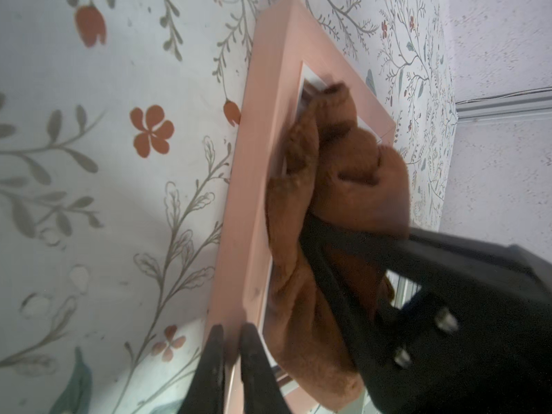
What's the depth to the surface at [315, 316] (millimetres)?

Approximately 113 millimetres

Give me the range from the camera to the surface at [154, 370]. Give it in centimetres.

Approximately 8.4 centimetres

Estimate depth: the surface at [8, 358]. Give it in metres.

Approximately 0.052 metres

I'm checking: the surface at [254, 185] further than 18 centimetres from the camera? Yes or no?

No

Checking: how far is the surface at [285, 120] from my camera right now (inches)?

Approximately 4.0 inches

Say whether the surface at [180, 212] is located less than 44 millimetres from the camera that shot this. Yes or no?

No

